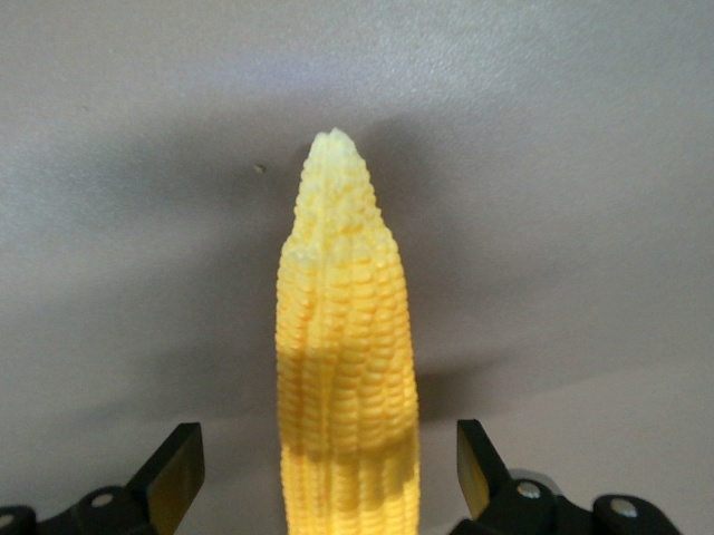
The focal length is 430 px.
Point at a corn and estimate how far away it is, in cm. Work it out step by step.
Location: (340, 334)
Opposite edges: (276, 335), (409, 330)
Span in pixels = sqrt((409 - 276)**2 + (335 - 330)**2) = 133 px
True span ~ 4.1 cm
Distance = focal length * true span / span in pixels = 430 * 4.1 / 133 = 13.3 cm
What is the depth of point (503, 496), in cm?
10.2
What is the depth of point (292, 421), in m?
0.14
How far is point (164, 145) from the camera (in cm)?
14.5
